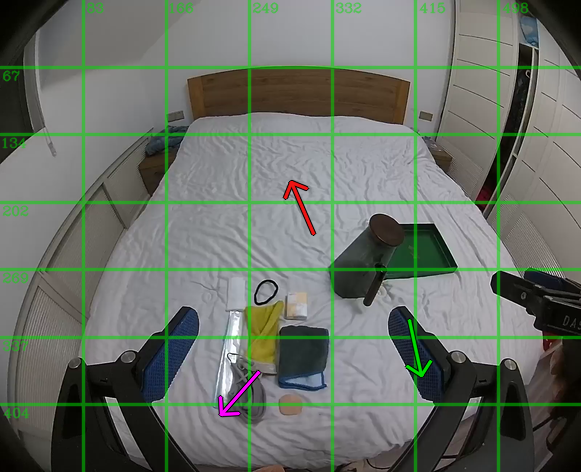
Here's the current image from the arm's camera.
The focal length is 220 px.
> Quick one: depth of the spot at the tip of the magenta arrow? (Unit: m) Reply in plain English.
About 0.355 m from the camera.
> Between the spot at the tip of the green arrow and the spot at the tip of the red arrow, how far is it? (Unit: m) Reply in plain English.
Roughly 0.907 m.
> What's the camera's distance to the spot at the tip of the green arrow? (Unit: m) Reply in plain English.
Approximately 0.071 m.
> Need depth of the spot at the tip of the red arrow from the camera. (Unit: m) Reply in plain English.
Its depth is about 0.918 m.
